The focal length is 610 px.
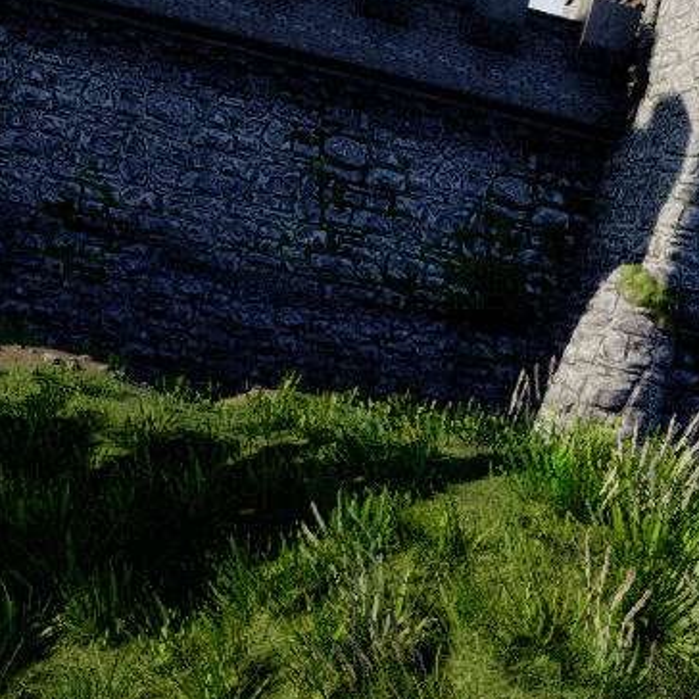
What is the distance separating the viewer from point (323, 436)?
10138 millimetres

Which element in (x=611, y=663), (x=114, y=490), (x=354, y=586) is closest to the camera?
(x=611, y=663)

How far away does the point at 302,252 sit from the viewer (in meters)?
18.0

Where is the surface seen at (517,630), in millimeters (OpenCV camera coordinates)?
(1277, 2107, 4635)

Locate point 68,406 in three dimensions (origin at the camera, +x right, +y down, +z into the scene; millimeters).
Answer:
(-4978, 977, 11449)

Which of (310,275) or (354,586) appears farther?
(310,275)

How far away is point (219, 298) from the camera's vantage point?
1777 centimetres

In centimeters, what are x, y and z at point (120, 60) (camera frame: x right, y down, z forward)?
(-626, -799, 1710)

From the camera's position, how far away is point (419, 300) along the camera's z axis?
18.2 metres

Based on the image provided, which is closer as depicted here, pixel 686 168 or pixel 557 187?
pixel 686 168

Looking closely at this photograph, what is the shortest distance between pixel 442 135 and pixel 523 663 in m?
15.2

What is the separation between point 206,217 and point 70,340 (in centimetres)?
507

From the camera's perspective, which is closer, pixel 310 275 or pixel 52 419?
pixel 52 419

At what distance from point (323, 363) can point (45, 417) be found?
8.67 meters

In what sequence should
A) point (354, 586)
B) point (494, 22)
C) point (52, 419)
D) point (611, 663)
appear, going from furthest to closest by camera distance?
point (494, 22)
point (52, 419)
point (354, 586)
point (611, 663)

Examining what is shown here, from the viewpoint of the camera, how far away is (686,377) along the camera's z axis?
14491 millimetres

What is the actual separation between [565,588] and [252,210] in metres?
14.9

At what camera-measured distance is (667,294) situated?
14246mm

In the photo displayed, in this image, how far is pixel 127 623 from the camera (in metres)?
6.38

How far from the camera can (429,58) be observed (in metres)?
16.4

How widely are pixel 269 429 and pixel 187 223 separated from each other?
9402mm

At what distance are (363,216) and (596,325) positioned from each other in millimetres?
7225

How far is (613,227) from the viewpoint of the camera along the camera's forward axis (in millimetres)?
16306
